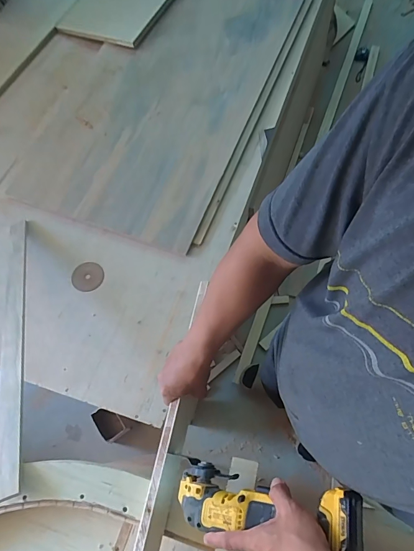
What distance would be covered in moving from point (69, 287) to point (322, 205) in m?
0.911

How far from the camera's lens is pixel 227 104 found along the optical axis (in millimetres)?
1331

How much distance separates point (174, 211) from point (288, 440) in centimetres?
93.1

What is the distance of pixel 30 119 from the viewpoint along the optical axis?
4.370ft

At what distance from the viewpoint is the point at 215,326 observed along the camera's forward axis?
0.492 meters

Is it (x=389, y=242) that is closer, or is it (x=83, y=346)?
(x=389, y=242)

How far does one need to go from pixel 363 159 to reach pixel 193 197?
925 mm

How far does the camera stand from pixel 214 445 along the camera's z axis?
4.156 feet

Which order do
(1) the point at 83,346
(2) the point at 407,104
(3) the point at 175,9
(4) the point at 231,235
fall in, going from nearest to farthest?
1. (2) the point at 407,104
2. (1) the point at 83,346
3. (4) the point at 231,235
4. (3) the point at 175,9

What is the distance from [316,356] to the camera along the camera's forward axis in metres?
0.352

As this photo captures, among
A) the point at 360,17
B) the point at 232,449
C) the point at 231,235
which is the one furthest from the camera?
the point at 360,17

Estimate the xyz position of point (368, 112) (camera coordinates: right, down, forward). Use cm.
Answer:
(11.4, -11.2, 25.2)

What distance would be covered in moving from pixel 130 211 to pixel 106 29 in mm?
1623

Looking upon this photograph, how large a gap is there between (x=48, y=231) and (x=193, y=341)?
75.8 cm

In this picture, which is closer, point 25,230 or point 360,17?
point 25,230

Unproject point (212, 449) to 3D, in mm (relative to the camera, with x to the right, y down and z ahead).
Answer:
(20, 669, 1260)

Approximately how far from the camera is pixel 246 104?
133.0cm

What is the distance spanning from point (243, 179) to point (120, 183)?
394 mm

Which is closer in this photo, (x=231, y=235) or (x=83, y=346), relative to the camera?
(x=83, y=346)

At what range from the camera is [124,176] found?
119.1 cm

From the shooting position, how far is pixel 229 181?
1.182 metres

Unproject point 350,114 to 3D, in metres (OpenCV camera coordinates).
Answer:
(0.114, -0.124, 0.284)

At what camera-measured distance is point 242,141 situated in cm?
125.6
